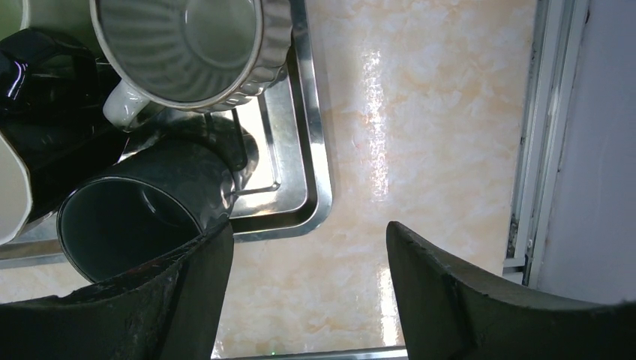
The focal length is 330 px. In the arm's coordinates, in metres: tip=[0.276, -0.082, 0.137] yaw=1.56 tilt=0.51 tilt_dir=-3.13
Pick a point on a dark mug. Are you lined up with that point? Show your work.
Dark mug: pixel (139, 209)
Going straight down, the gripper lands at: (313, 157)
Error right in the picture ~ -0.143 m
Error up in the picture ~ -0.042 m
Picture right, in the arm's axes = (cos(yaw), sin(yaw)) = (cos(1.56), sin(1.56)) = (0.011, 1.000)
Picture up, in the arm's axes = (-sin(yaw), cos(yaw)) = (-1.000, 0.011)
Move = error right * picture right + error up * picture up = -0.143 * (0.011, 1.000) + (-0.042) * (-1.000, 0.011) = (0.040, -0.143) m
Target = tip + move = (0.276, -0.082) + (0.040, -0.143) = (0.316, -0.225) m
Length of the move = sqrt(0.040**2 + (-0.143)**2) = 0.148 m
Lined up (within 0.02 m)? 0.148 >= 0.02, so no
